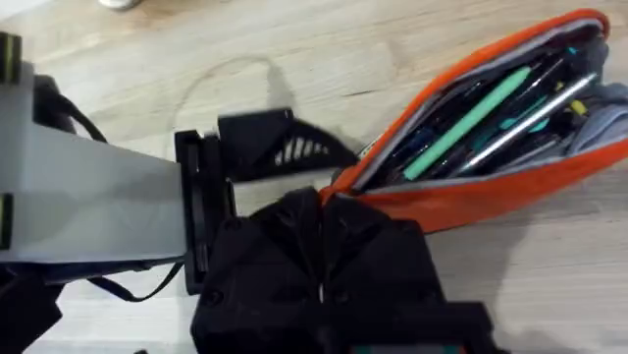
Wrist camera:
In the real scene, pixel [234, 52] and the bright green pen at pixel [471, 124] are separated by 26.4 cm, point to point.
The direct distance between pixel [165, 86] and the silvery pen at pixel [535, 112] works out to 37.9 cm.
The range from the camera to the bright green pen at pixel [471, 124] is 26.1 cm.
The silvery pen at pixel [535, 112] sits 25.3 cm from the camera.
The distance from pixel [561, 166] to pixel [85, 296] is 49.3 cm.
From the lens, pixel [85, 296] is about 42.4 cm away.
